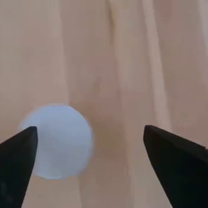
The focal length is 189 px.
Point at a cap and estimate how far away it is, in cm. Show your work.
Position in the image: (56, 140)
Edge pixels: (48, 105), (70, 176)
Span in pixels = √((70 − 48)² + (176 − 105)²) = 74 px
Real span ≈ 4.4 cm
Distance = focal length × real span / span in pixels = 189 × 4.4 / 74 = 11.2 cm
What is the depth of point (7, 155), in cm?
7.1
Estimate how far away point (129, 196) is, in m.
0.175
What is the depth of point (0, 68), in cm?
18.7
